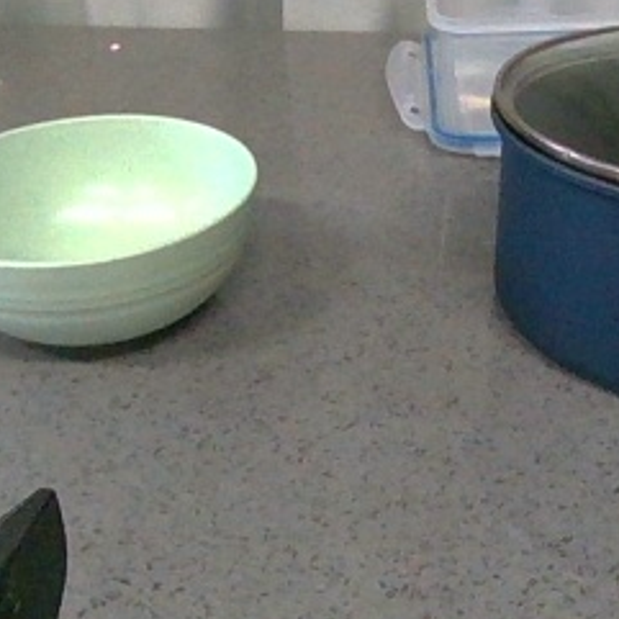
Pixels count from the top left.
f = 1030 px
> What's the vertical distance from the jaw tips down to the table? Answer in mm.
150 millimetres.
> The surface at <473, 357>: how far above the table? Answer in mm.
0 millimetres.
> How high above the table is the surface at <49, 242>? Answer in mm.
15 millimetres.
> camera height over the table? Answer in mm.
220 millimetres.
